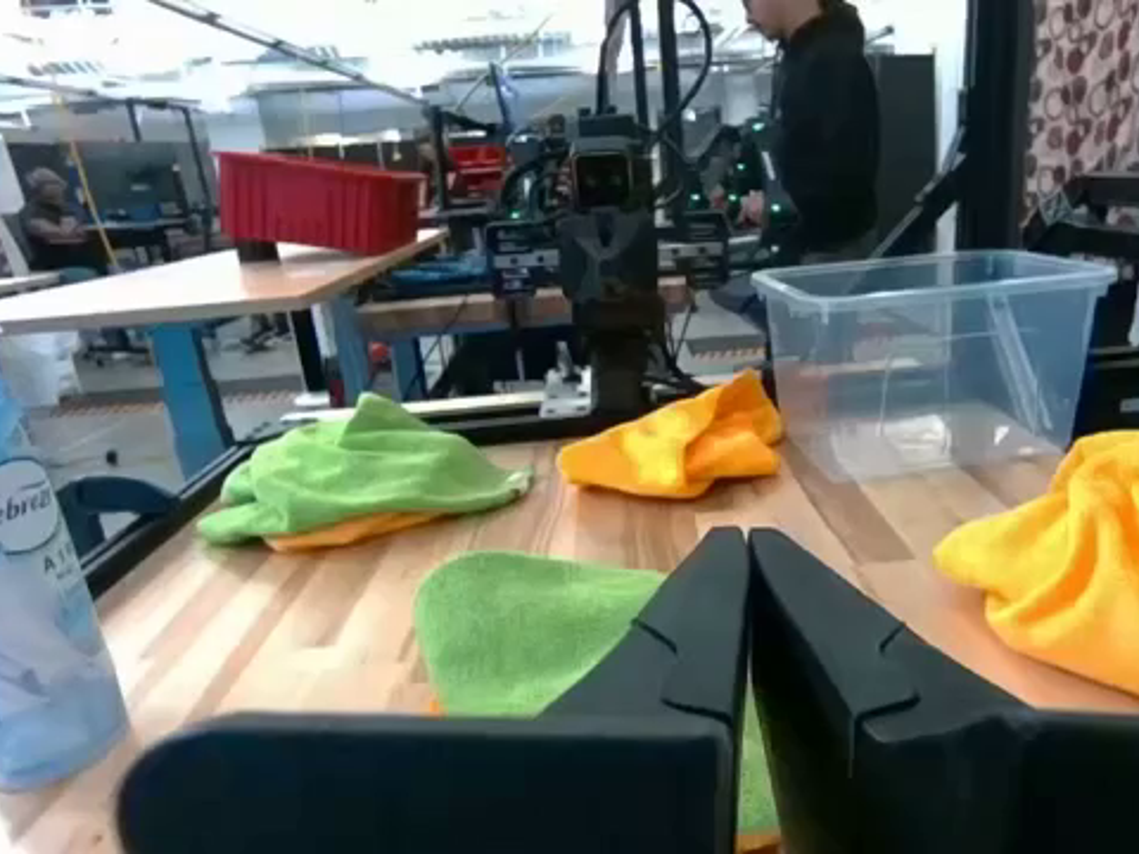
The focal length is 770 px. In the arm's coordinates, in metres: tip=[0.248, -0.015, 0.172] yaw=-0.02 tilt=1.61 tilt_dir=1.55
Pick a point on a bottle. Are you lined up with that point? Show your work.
Bottle: pixel (8, 632)
Spot straight below the gripper: below the image
Gap right in the image: about -0.311 m
Gap up in the image: about 0.187 m
Image right, in the arm's axes = (cos(yaw), sin(yaw)) = (cos(-0.02), sin(-0.02)) = (1.000, -0.020)
Image up, in the arm's axes = (-sin(yaw), cos(yaw)) = (0.020, 1.000)
Move = gap right * image right + gap up * image up = -0.311 * (1.000, -0.020) + 0.187 * (0.020, 1.000) = (-0.307, 0.193) m
Goal = tip + move = (0.248, -0.015) + (-0.307, 0.193) = (-0.059, 0.178) m
Distance to move = sqrt((-0.307)^2 + 0.193^2) = 0.363 m
Lined up (within 0.02 m)? 0.363 >= 0.02, so no
